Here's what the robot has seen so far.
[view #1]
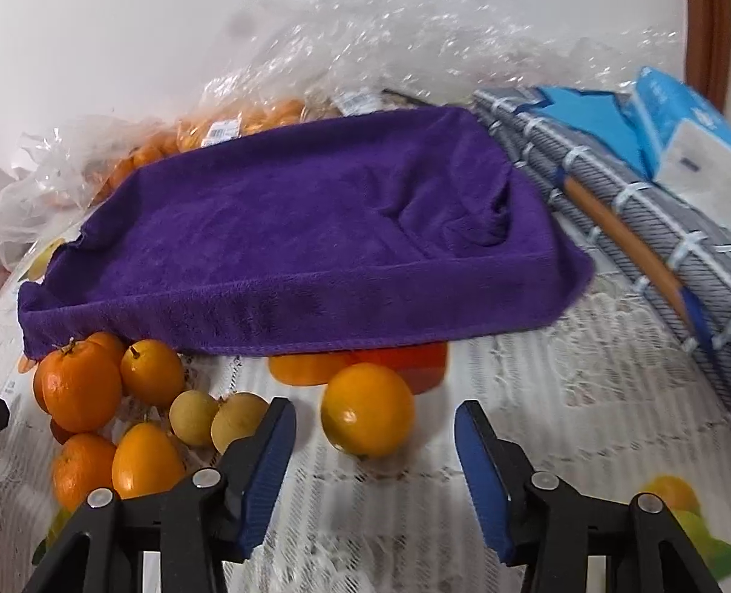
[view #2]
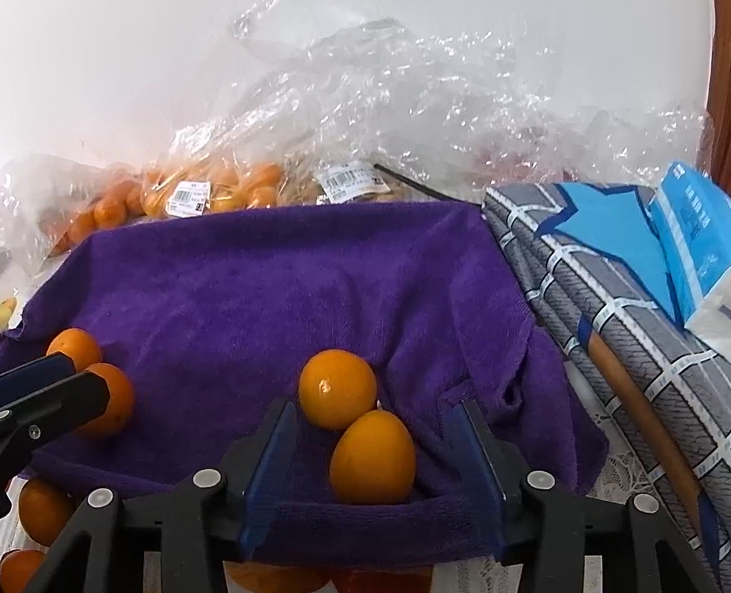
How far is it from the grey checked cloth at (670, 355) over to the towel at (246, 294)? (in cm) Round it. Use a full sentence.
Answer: The grey checked cloth at (670, 355) and the towel at (246, 294) sit about 24 centimeters from each other.
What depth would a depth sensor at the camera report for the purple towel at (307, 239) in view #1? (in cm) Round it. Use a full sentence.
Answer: The photo places the purple towel at (307, 239) in view #1 at a depth of 23 centimeters.
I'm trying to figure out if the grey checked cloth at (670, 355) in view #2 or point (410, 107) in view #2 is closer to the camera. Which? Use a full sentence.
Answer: Between the grey checked cloth at (670, 355) in view #2 and point (410, 107) in view #2, the one more in the foreground is the grey checked cloth at (670, 355) in view #2.
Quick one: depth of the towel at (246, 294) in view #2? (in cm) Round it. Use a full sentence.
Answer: The distance between the lens and the towel at (246, 294) in view #2 is 24 centimeters.
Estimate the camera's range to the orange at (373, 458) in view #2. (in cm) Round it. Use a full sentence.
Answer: The scene depth at the orange at (373, 458) in view #2 is 12 centimeters.
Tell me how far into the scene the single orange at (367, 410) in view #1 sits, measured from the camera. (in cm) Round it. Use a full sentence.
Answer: From where the picture was taken, the single orange at (367, 410) in view #1 is about 12 centimeters away.
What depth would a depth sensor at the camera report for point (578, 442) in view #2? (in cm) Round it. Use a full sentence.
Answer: The photo places point (578, 442) in view #2 at a depth of 14 centimeters.
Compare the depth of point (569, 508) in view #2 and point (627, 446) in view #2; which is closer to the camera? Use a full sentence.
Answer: Between point (569, 508) in view #2 and point (627, 446) in view #2, the one more in the foreground is point (569, 508) in view #2.
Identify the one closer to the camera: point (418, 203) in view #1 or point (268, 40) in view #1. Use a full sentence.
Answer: Of point (418, 203) in view #1 and point (268, 40) in view #1, the lower depth value goes to point (418, 203) in view #1.
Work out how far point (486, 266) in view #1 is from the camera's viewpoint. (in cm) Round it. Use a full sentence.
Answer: Relative to the camera, point (486, 266) in view #1 sits at a depth of 14 centimeters.
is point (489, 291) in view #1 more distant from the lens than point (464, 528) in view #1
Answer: yes
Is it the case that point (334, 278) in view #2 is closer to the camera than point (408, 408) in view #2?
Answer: no
